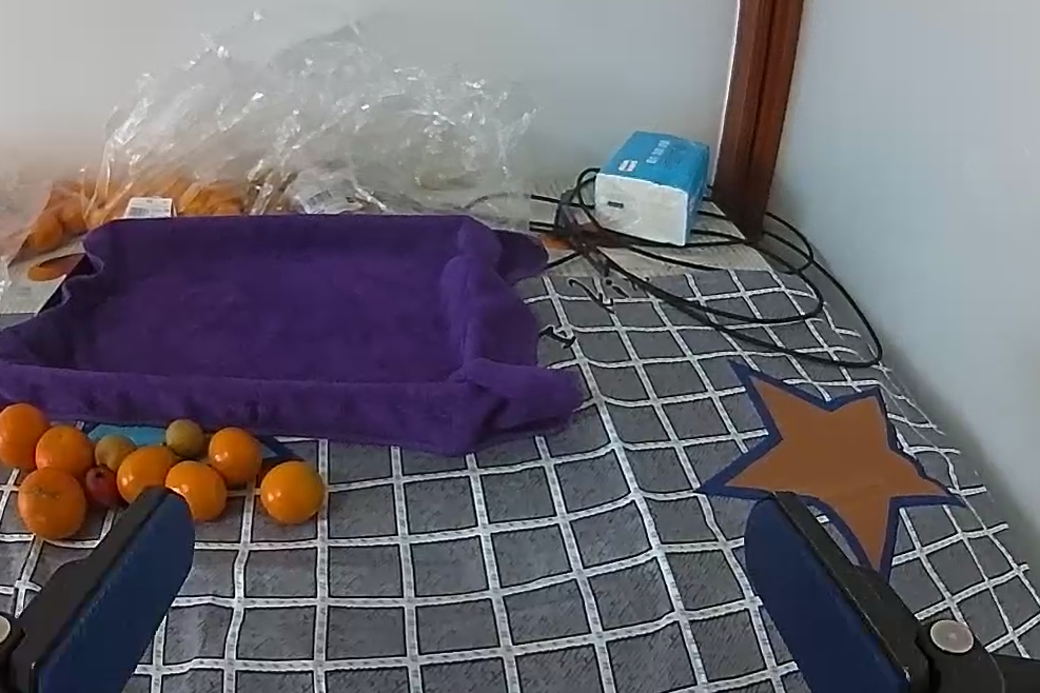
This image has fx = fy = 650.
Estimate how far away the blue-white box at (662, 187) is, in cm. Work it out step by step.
True size ≈ 9.4 cm
Edge pixels: (601, 170), (701, 199)
Size in the image = sqrt((701 - 601)^2 + (199 - 170)^2) = 104 px
Depth = focal length * true size / size in the image = 650 * 9.4 / 104 = 58.8 cm
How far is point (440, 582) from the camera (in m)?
0.300
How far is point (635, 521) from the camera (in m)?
0.318
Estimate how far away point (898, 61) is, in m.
0.447
